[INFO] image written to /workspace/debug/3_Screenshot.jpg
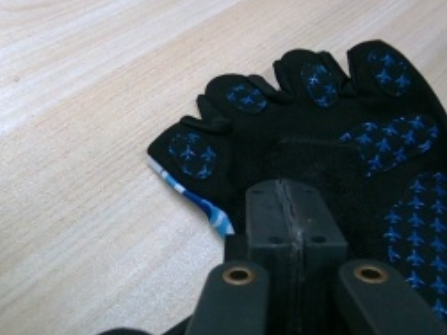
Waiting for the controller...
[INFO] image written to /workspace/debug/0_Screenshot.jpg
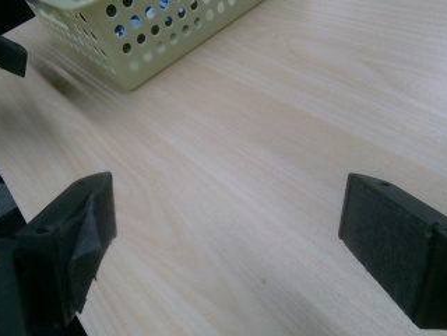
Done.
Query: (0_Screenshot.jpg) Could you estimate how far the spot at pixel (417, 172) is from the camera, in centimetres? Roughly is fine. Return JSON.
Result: {"estimate_cm": 17}
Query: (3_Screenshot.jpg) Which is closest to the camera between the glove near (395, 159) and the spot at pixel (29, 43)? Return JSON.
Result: {"estimate": "glove near (395, 159)"}
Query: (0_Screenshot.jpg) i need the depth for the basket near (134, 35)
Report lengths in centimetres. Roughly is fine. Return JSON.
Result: {"estimate_cm": 24}
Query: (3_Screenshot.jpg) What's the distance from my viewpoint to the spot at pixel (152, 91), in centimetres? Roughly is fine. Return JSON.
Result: {"estimate_cm": 15}
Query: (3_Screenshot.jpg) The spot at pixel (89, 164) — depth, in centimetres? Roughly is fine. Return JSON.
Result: {"estimate_cm": 13}
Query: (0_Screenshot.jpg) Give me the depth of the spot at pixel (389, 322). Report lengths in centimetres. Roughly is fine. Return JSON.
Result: {"estimate_cm": 13}
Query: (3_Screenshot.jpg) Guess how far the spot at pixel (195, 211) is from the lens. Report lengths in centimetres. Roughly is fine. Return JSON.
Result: {"estimate_cm": 12}
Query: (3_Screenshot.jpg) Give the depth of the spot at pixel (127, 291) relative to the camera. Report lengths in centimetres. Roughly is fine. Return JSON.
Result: {"estimate_cm": 11}
